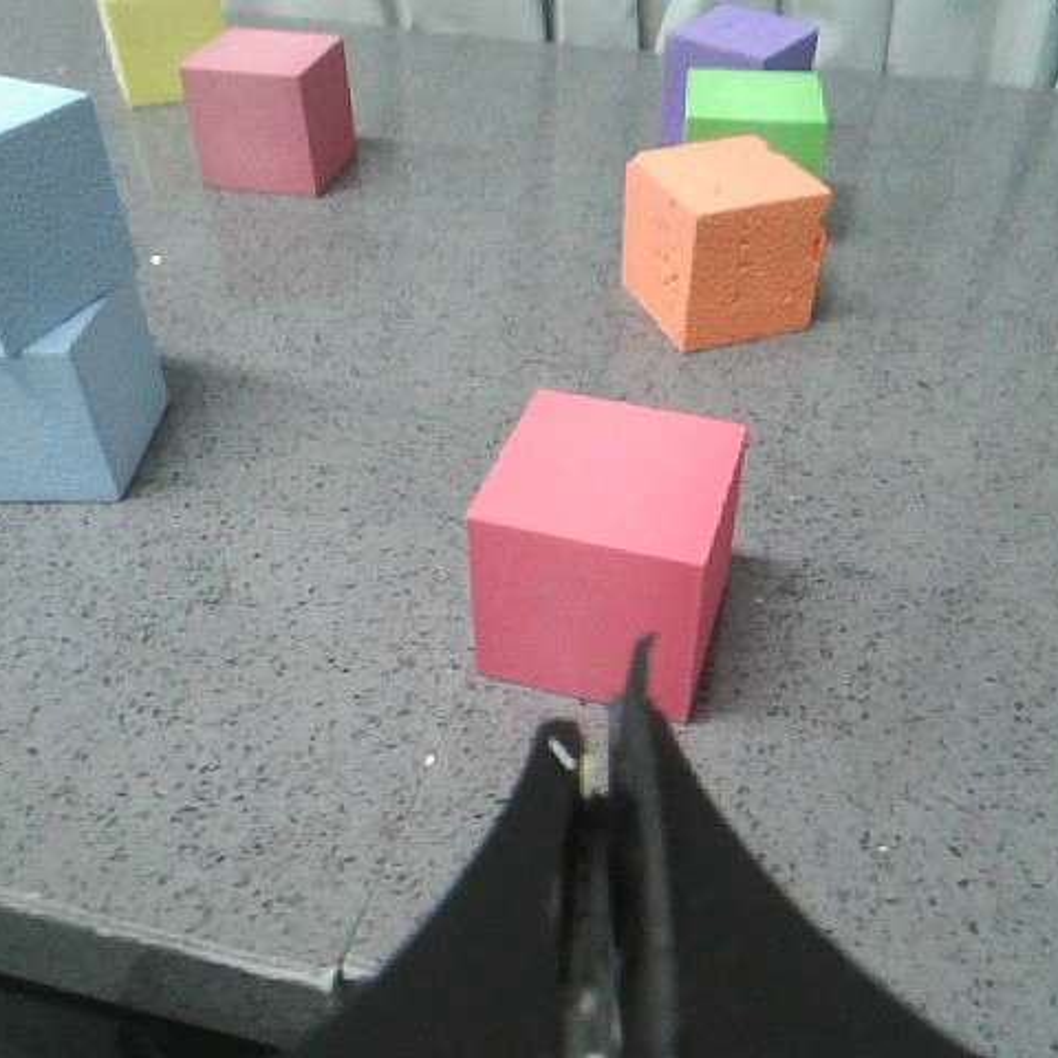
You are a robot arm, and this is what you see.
**Question:** In a Ken Burns effect going from the red foam cube at <602, 512> to the top block at <5, 219>, does the view drift right or left?
[A] right [B] left
**Answer:** [B] left

**Question:** Moving straight at a fixed speed, which of the purple cube at <730, 38> or the red foam cube at <602, 512> would take the camera more seconds to touch?
[A] the red foam cube [B] the purple cube
**Answer:** [B] the purple cube

**Question:** Under the convention that brightness falls off with distance from the lens in a depth image, which object shows up more dimly, the red foam cube at <602, 512> or the orange foam cube at <726, 214>?
[A] the orange foam cube [B] the red foam cube
**Answer:** [A] the orange foam cube

**Question:** Measured horizontally, which is nearer the right border of the photo: the top block at <5, 219> or the red foam cube at <602, 512>?
[A] the top block [B] the red foam cube
**Answer:** [B] the red foam cube

**Question:** Is the left half of the image free of the purple cube at <730, 38>?
[A] yes [B] no
**Answer:** [A] yes

**Question:** If the gripper always grabs whichever remaining object is closest to the camera, would it grab the top block at <5, 219> earlier than the purple cube at <730, 38>?
[A] yes [B] no
**Answer:** [A] yes

